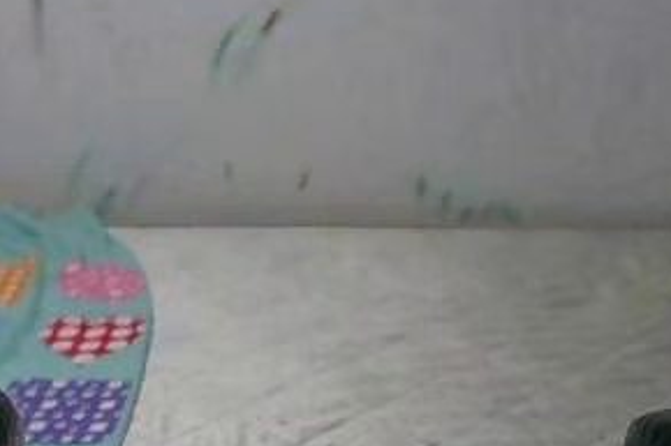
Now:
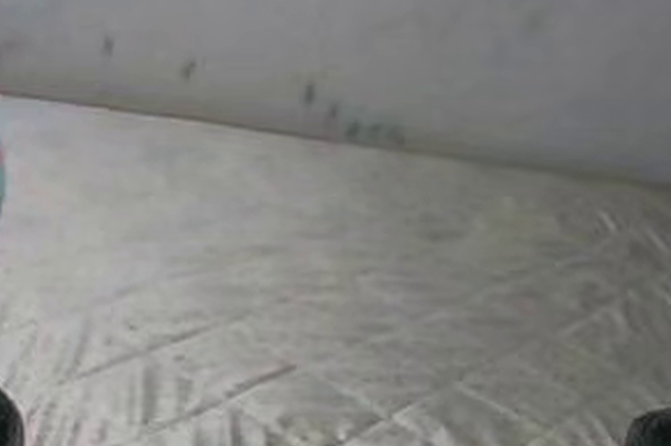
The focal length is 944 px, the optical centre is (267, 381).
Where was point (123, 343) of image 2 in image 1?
[277, 437]
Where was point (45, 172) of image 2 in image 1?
[187, 291]
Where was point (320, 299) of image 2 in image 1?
[455, 377]
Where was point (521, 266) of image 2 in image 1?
[650, 324]
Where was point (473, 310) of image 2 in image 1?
[606, 371]
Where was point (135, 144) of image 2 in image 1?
[265, 256]
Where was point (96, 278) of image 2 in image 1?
[245, 382]
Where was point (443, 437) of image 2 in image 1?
out of view
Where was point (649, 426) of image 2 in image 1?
on the gripper
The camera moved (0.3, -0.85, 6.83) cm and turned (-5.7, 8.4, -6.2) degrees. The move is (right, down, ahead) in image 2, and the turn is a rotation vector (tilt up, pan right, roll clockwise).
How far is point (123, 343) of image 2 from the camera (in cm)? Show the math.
In image 1: (277, 437)
Lens distortion: small
Corrected for the turn = (277, 437) rotated by (5.7, -8.4, 6.2) degrees = (137, 336)
Shift in x = 137 - 123 = 14 px
Pixels from centre = 137 - 267 = -130 px
Depth = (focal length * move right - pixels from centre * move ahead) / shift = (944 * 0.3 - (-130) * 6.83) / 14 = (283.2 - (-887.9)) / 14 = 1171.1 / 14 = 83.6 cm
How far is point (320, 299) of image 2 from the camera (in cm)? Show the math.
In image 1: (455, 377)
Lens distortion: small
Corrected for the turn = (455, 377) rotated by (5.7, -8.4, 6.2) degrees = (319, 296)
Shift in y = 296 - 299 = -3 px, too small to triangulate
Depth: about 97.7 cm
